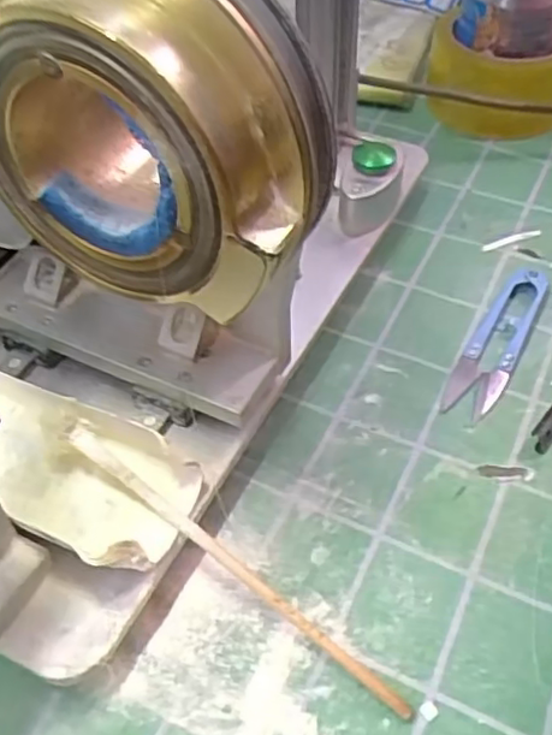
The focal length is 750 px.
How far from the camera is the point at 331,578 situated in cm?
29.3

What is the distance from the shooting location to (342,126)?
1.457 ft

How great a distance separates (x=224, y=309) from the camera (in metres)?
0.236

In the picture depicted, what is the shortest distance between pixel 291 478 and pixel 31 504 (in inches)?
4.17

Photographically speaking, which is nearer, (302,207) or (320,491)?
(302,207)

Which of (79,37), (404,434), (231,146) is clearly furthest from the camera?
(404,434)

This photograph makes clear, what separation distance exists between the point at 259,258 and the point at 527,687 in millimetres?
177

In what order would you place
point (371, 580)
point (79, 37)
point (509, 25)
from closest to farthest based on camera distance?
point (79, 37), point (371, 580), point (509, 25)

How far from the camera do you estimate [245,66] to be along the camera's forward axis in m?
0.195

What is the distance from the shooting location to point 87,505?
0.955 feet

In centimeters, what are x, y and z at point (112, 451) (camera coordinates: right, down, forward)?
(-6.4, 3.3, 29.4)

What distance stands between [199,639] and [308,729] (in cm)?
5.0

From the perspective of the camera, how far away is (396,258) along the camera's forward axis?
1.355 feet

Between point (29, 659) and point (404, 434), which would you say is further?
point (404, 434)

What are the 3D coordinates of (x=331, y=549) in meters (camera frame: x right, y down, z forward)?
(0.022, 0.072, 0.300)

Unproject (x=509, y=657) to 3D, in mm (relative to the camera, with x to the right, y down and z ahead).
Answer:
(83, 103, 272)

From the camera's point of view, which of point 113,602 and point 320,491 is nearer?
point 113,602

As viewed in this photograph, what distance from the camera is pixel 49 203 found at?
24.3 cm

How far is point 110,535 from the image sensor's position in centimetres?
28.3

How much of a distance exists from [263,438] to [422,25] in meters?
0.381

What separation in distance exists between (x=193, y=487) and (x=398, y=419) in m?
0.103

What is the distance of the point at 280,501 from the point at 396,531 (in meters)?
0.049

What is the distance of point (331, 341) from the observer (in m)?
0.374
